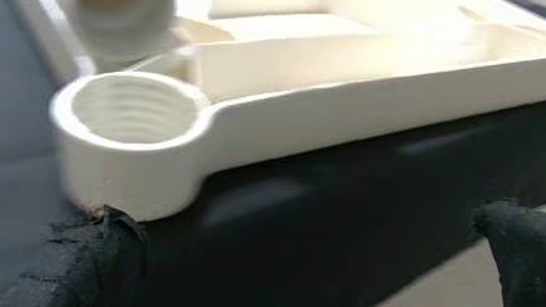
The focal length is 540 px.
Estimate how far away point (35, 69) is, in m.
0.298
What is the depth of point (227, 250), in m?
0.235
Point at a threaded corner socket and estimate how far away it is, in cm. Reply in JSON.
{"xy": [130, 114], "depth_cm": 22.8}
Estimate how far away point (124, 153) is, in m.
0.193
